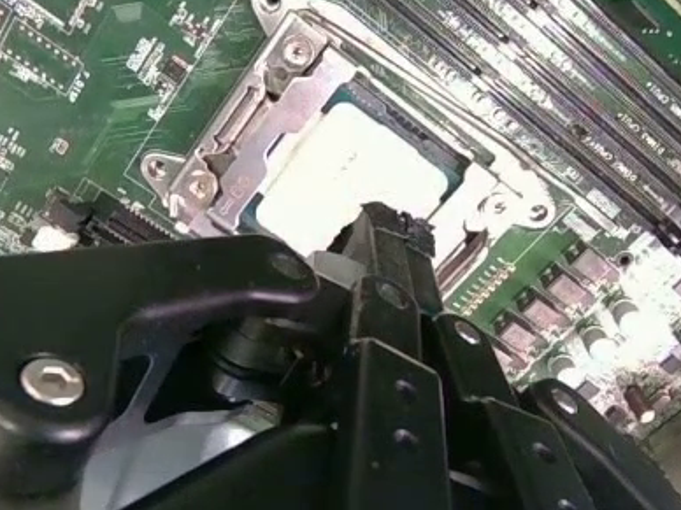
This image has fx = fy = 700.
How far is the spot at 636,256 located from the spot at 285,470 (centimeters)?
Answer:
16.3 centimeters
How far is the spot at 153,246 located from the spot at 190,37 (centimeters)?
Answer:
10.1 centimeters
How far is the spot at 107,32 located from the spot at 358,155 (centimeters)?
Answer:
7.2 centimeters
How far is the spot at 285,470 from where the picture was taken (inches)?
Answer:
3.0 inches
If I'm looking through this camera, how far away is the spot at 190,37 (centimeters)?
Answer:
18.2 centimeters
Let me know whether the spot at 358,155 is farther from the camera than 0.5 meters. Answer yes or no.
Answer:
no
